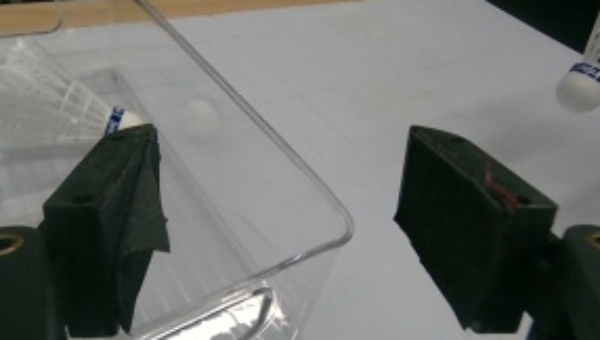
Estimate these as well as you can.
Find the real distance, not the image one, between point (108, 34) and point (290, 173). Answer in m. Estimated: 0.217 m.
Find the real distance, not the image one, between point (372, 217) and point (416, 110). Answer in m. Estimated: 0.146 m.
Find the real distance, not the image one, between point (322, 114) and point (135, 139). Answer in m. Estimated: 0.270 m.
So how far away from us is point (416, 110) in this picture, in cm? 39.5 cm from the camera.
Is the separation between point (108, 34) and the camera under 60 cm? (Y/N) Y
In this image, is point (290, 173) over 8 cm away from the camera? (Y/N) Y
